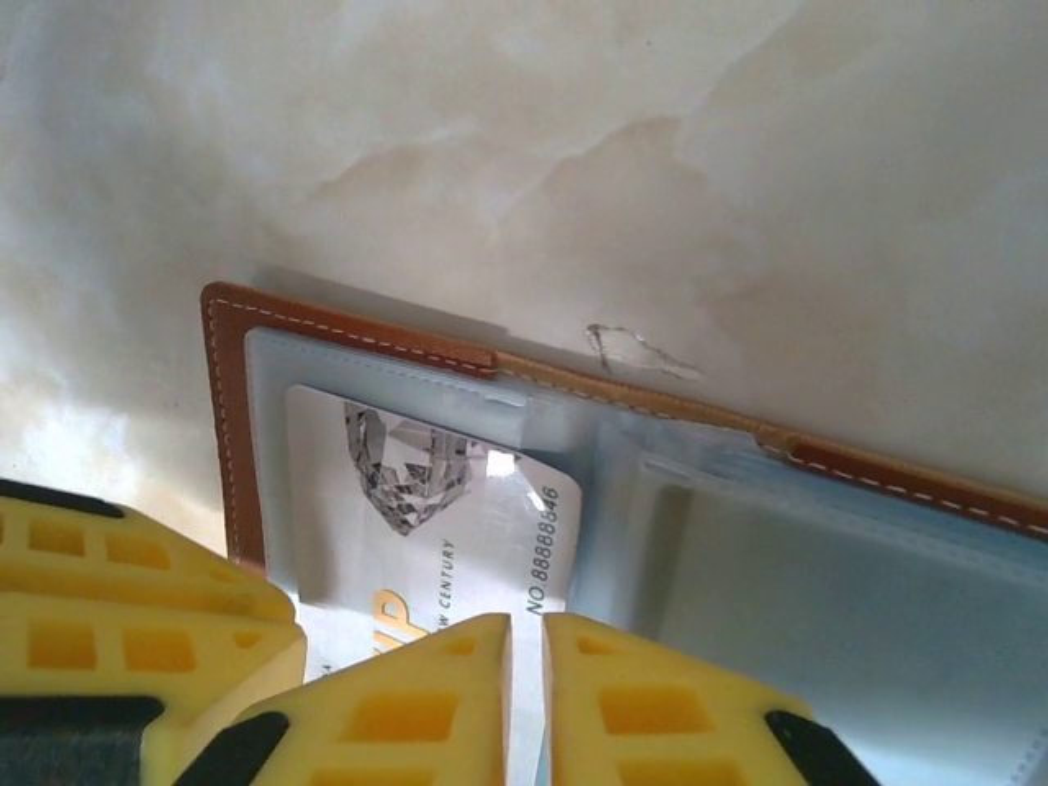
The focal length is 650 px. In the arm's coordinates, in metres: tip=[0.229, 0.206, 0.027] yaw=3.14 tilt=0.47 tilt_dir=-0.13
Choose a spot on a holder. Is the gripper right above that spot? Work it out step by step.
Holder: at (231, 426)
Spot straight below the gripper: (557, 601)
Offset right in the image ≈ -0.069 m
Offset up in the image ≈ 0.016 m
Image right, in the arm's axes = (cos(yaw), sin(yaw)) = (cos(3.14), sin(3.14)) = (-1.000, 0.002)
Image up, in the arm's axes = (-sin(yaw), cos(yaw)) = (-0.002, -1.000)
Move = offset right · image right + offset up · image up = -0.069 · (-1.000, 0.002) + 0.016 · (-0.002, -1.000) = (0.069, -0.016) m
New position = tip + move = (0.229, 0.206) + (0.069, -0.016) = (0.298, 0.190) m
Distance to move = √(0.069² + (-0.016)²) = 0.071 m
Lined up (within 0.02 m)? 0.071 ≥ 0.02, so no
